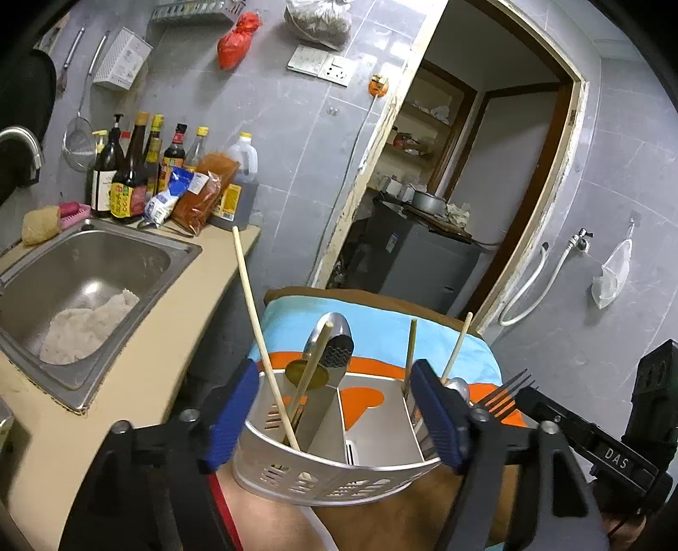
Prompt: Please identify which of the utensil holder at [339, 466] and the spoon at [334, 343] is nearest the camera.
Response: utensil holder

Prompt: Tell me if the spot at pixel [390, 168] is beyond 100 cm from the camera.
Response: yes

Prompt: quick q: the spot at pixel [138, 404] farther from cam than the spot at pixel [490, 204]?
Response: no

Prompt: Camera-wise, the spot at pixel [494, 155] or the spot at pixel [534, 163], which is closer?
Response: spot at pixel [534, 163]

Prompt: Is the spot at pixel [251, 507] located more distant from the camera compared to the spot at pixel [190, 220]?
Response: no

